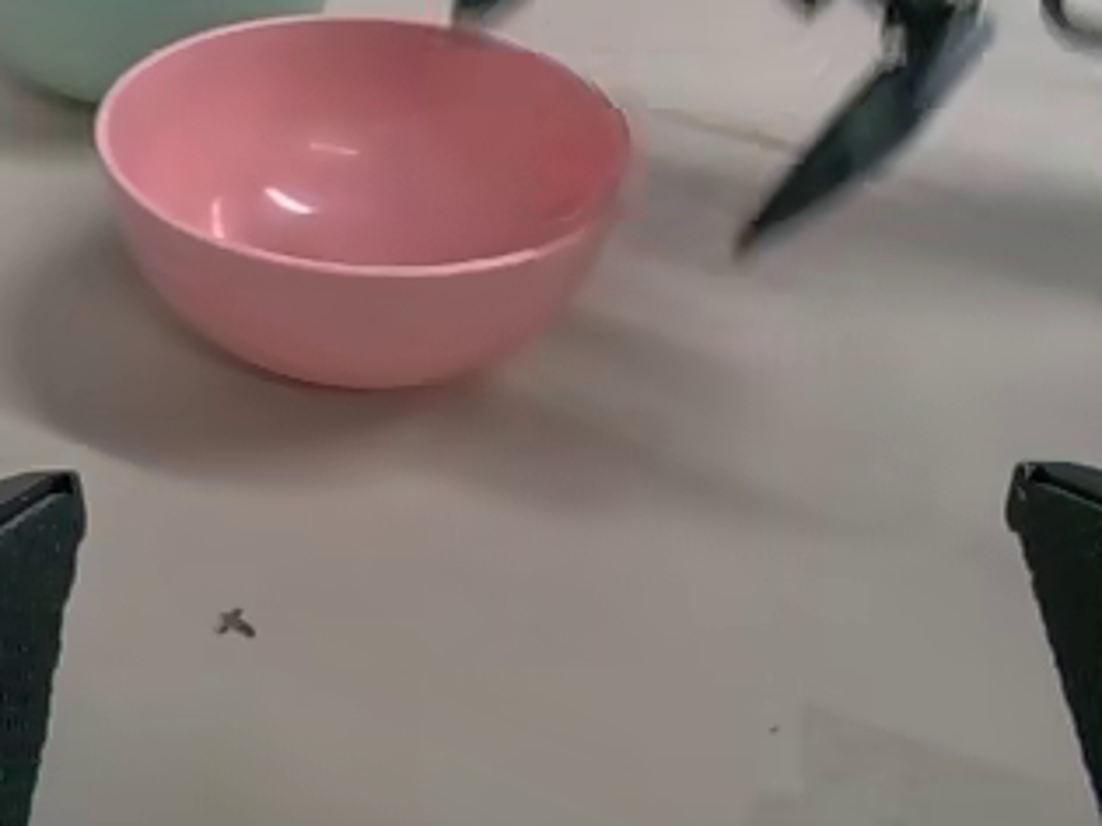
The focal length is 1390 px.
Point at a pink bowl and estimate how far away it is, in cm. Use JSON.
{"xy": [372, 204], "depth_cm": 40.0}
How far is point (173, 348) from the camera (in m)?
0.361
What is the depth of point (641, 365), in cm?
37.0
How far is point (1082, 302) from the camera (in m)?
0.414
